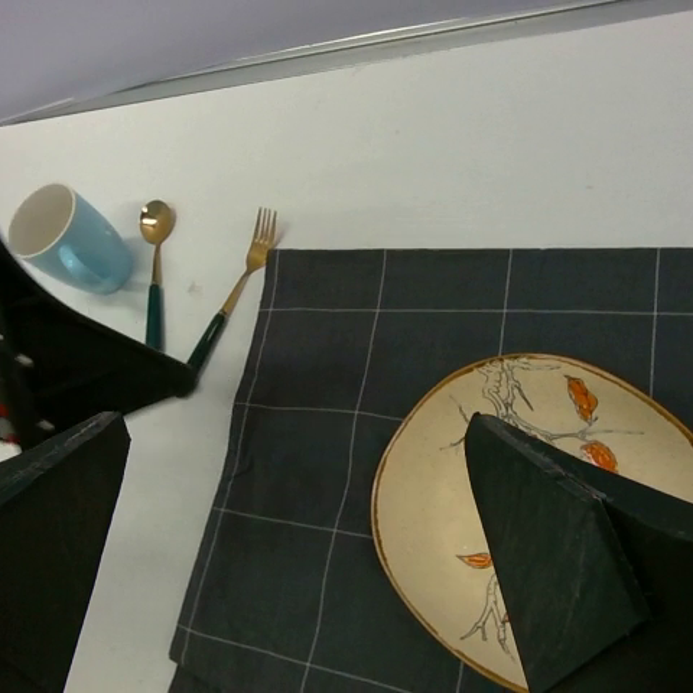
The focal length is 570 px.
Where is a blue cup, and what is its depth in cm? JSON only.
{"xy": [74, 238], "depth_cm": 51.0}
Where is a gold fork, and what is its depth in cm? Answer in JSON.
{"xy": [233, 289], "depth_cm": 53.2}
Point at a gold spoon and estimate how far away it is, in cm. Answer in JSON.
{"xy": [155, 266], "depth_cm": 57.9}
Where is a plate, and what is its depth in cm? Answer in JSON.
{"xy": [430, 498], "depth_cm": 38.3}
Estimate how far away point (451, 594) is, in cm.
35.4
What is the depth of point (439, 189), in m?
0.483
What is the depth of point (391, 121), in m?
0.533
